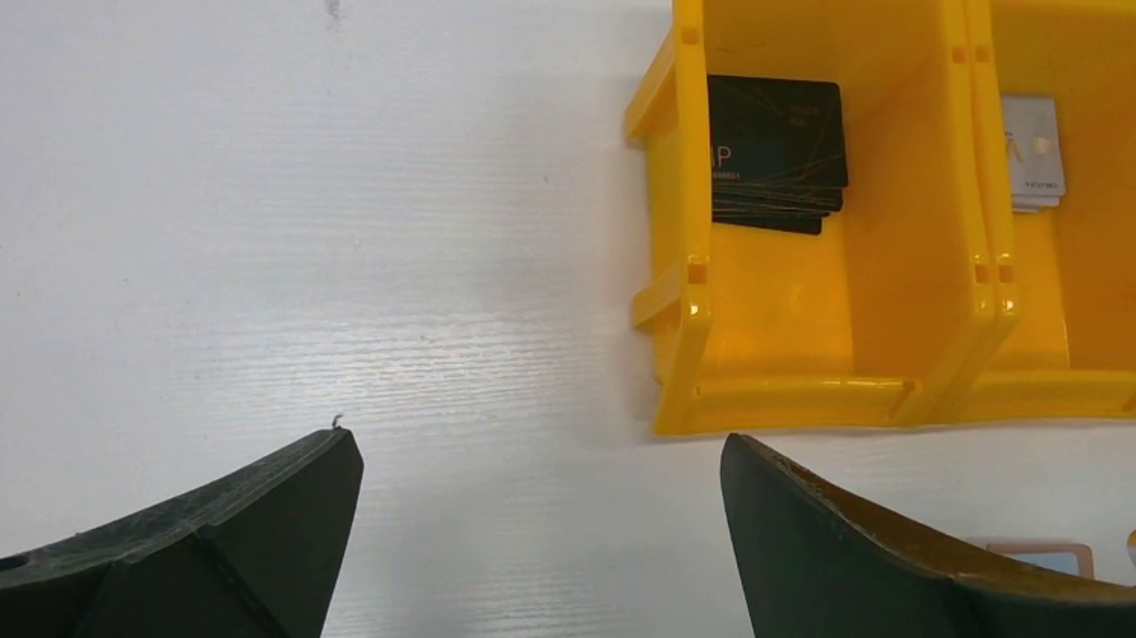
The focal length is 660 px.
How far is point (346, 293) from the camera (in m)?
0.283
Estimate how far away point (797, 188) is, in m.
0.309
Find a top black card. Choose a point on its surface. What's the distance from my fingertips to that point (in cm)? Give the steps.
Where the fingertips would meet: pixel (537, 444), depth: about 14.9 cm
Top black card: pixel (774, 117), depth: about 30.9 cm
Ahead = object depth - fingertip depth = 30.9 - 14.9 = 16.0 cm
Right of the fingertips: about 10.7 cm
Down from the fingertips: about -13.6 cm
Straight-line distance = sqrt(ahead^2 + right^2 + down^2) = sqrt(16.0^2 + 10.7^2 + (-13.6)^2) = 23.6 cm
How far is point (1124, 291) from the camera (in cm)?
30.6
